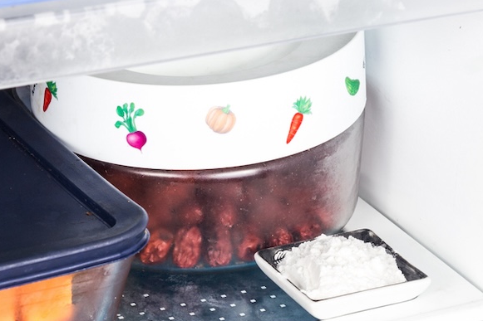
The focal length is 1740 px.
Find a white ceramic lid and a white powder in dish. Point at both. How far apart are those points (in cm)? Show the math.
White ceramic lid: pixel (212, 107), depth ≈ 88.9 cm
White powder in dish: pixel (338, 266), depth ≈ 91.8 cm
Gap in the image plane ≈ 10.5 cm
Depth gap = 91.8 − 88.9 = 2.9 cm
Distance = √(gap in the image plane² + depth gap²) = √(10.5² + 2.9²) = 10.9 cm
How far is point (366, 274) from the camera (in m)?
0.917
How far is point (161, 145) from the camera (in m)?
0.899
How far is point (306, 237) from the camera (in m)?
0.952
